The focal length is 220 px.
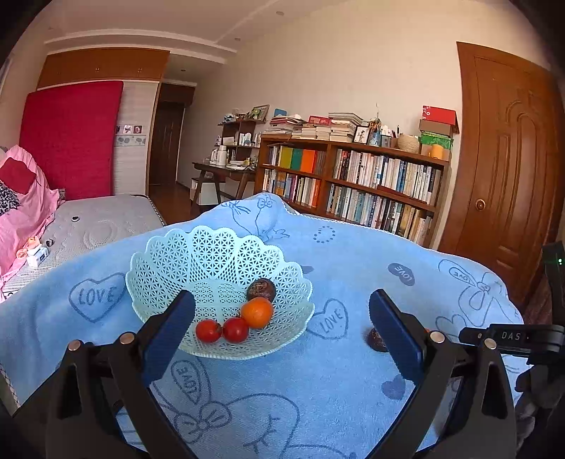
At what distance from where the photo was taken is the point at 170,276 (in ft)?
0.846

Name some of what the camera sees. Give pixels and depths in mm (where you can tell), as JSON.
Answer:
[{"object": "bookcase", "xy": [353, 176], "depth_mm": 1385}, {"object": "wooden door", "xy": [504, 159]}, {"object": "pale green lattice basket", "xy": [211, 253], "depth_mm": 315}, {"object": "dark round fruit", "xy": [262, 290], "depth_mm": 268}, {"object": "bed", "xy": [88, 218]}]

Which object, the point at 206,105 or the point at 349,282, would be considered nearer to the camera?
the point at 349,282

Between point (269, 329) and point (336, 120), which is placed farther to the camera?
point (336, 120)

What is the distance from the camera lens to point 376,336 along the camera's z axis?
22.1cm

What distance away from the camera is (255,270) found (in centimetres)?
31.6

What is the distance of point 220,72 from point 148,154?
1.978m

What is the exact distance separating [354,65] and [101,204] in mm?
2567

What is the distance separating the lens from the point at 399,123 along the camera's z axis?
47.43 inches

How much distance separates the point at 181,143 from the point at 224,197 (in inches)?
115.49

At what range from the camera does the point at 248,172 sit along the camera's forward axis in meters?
2.030

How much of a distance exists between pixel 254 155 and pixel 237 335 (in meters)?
2.515

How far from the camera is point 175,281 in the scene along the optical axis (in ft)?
0.855

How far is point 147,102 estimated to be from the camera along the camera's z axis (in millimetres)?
2549

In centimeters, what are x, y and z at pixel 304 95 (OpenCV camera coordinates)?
(22.8, -130.5, 178.7)

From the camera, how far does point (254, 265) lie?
32.0 centimetres

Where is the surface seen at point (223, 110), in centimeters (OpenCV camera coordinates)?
(-92.8, -196.5, 306.3)

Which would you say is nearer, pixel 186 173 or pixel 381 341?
pixel 381 341
